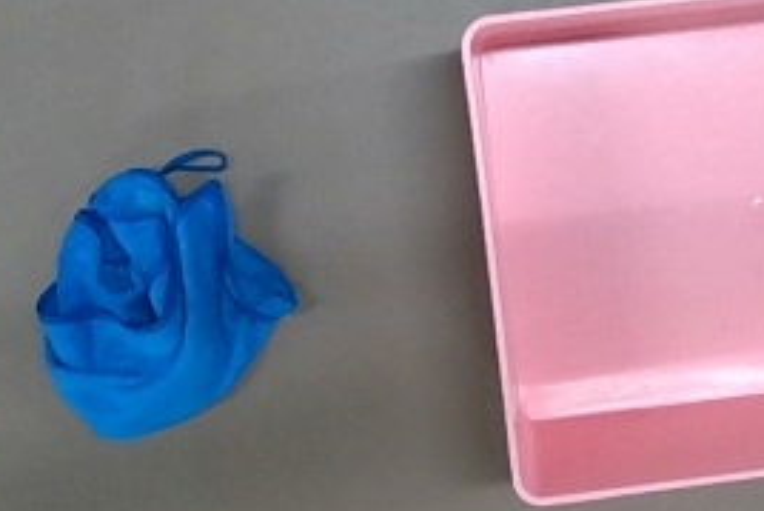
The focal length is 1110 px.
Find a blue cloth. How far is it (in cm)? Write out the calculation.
Pixel: (161, 309)
Edge pixels: (98, 190), (209, 403)
Apparent span = sqrt((209 - 98)^2 + (403 - 190)^2) = 240 px
True span ≈ 13.3 cm
Distance = focal length * true span / apparent span = 1110 * 13.3 / 240 = 61.5 cm
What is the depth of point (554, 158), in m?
0.623
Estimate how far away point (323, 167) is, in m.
0.626
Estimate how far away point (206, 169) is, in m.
0.626
